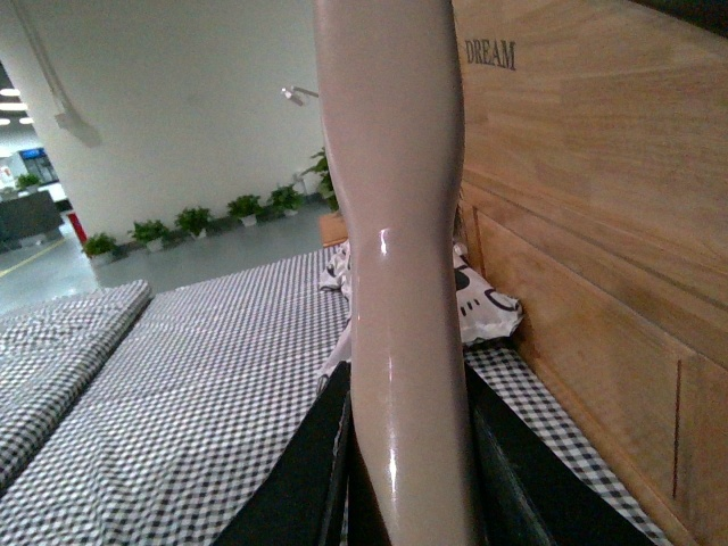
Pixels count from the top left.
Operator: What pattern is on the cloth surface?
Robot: The cloth has a black and white checkered pattern.
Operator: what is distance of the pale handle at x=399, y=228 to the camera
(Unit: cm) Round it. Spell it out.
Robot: Ten centimetres.
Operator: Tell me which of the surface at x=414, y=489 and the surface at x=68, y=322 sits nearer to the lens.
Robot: The surface at x=414, y=489.
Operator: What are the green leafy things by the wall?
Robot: Potted plants
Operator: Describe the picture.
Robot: A long, smooth, pinkish-beige object stands upright between dark gripper fingers, with a cloth-covered surface, a wooden panel and a room with potted plants behind it.
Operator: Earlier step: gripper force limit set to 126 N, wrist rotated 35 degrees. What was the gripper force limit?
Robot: The gripper force limit was 126 N.
